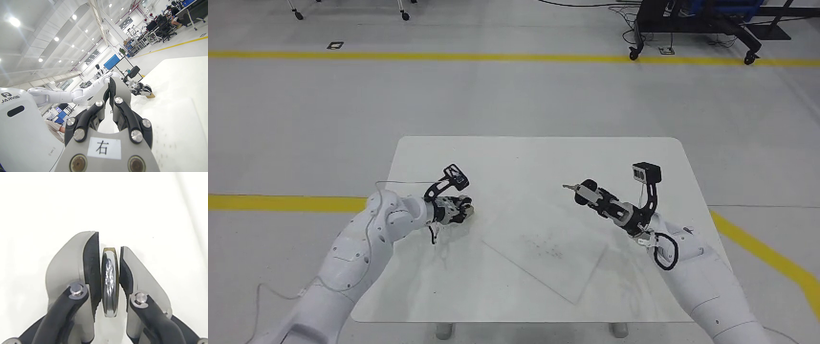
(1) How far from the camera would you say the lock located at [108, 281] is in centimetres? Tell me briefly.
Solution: The lock located at [108, 281] sits about 10.7 cm away.
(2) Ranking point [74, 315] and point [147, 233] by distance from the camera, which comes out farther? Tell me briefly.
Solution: It would be point [147, 233].
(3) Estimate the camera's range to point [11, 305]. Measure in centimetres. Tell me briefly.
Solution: Roughly 15.7 cm.
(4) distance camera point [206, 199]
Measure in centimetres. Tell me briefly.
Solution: 16.1 cm from the camera.
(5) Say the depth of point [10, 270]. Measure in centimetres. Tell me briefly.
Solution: Estimated at 15.7 cm.
